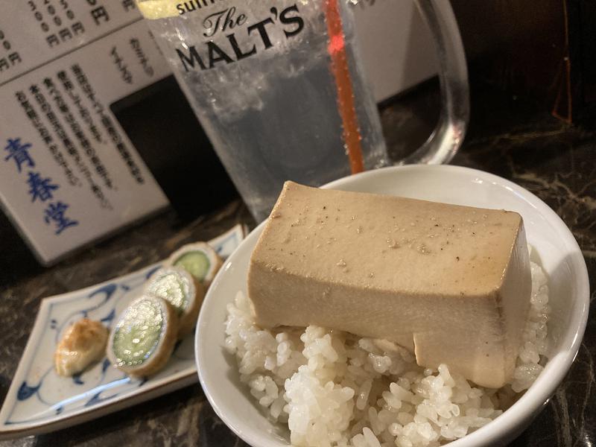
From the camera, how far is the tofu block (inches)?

10 inches or so.

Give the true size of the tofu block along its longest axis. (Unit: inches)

Maybe 4 inches.

